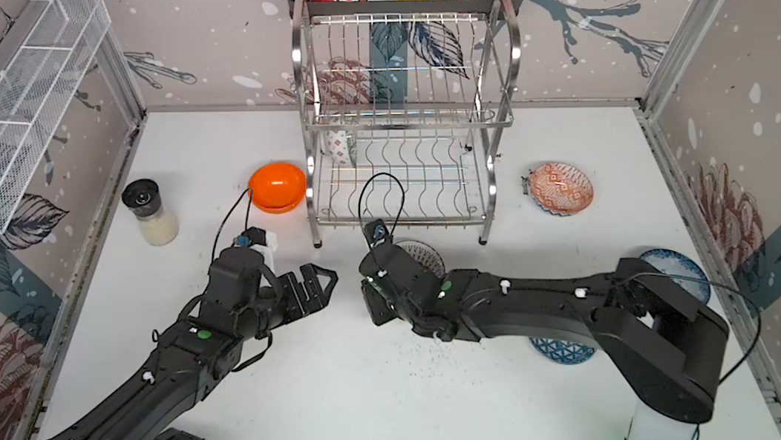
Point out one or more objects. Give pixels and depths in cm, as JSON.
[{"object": "salt grinder with black cap", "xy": [143, 200], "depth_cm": 94.2}, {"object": "orange plastic bowl", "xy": [277, 187], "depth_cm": 105.7}]
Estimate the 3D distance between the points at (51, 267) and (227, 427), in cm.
44.9
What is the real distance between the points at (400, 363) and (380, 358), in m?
0.033
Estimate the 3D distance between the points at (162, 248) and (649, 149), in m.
1.039
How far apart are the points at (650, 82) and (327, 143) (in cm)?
77.3
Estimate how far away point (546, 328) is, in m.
0.563
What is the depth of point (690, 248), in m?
1.008
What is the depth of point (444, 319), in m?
0.657
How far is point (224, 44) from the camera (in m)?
1.185
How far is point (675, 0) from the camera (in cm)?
109.1
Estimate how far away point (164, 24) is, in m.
1.125
